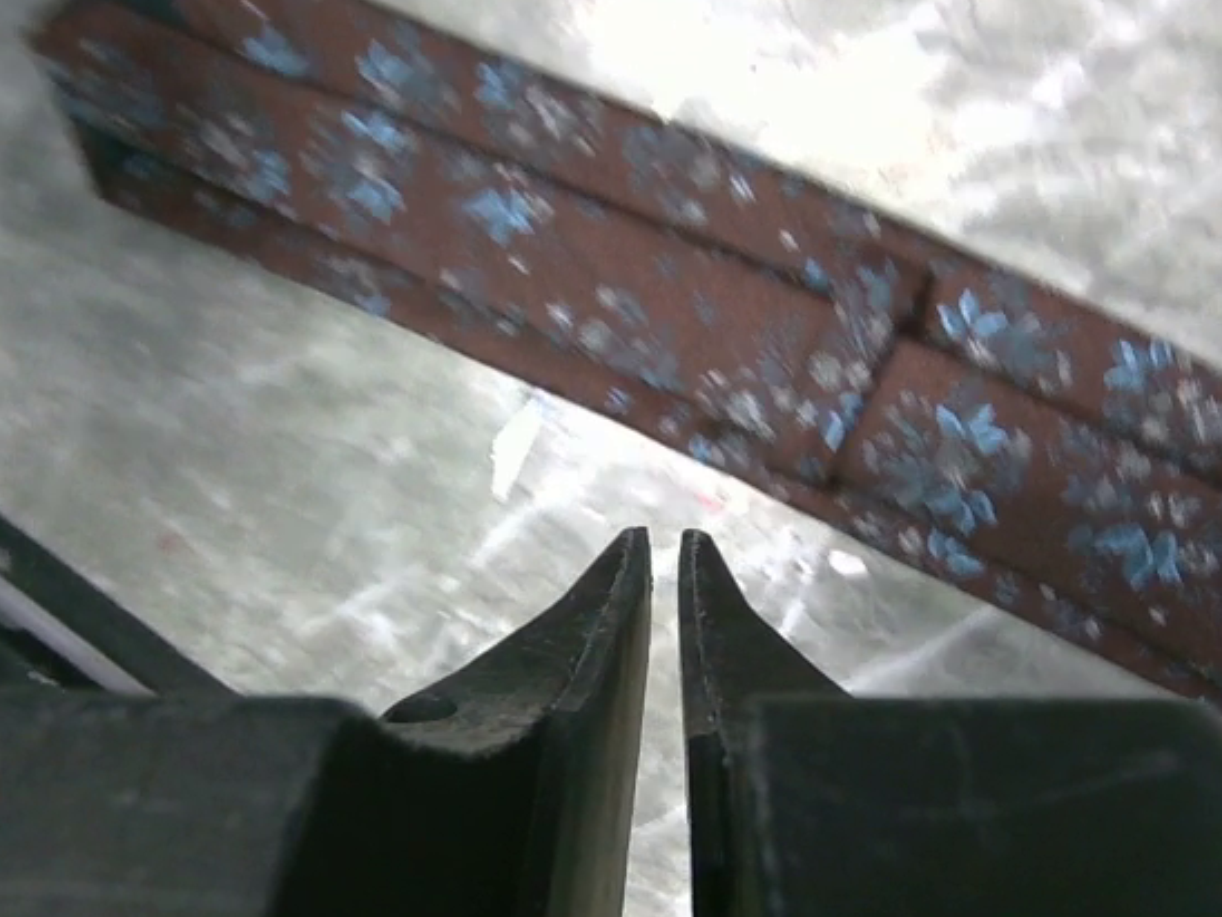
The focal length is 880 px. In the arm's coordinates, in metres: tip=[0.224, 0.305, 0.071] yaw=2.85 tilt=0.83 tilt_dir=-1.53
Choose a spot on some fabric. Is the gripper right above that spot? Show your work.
Fabric: pixel (1029, 449)
Going straight down, the gripper lands at: (756, 500)
Offset right in the picture ≈ 0.058 m
Offset up in the picture ≈ 0.015 m
Picture right, in the arm's axes = (cos(yaw), sin(yaw)) = (cos(2.85), sin(2.85)) = (-0.958, 0.287)
Picture up, in the arm's axes = (-sin(yaw), cos(yaw)) = (-0.287, -0.958)
Move = offset right × picture right + offset up × picture up = 0.058 × (-0.958, 0.287) + 0.015 × (-0.287, -0.958) = (-0.060, 0.002) m
New position = tip + move = (0.224, 0.305) + (-0.060, 0.002) = (0.164, 0.307) m
Distance to move = √((-0.060)² + 0.002²) = 0.060 m
Lined up (within 0.02 m)? 0.060 ≥ 0.02, so no
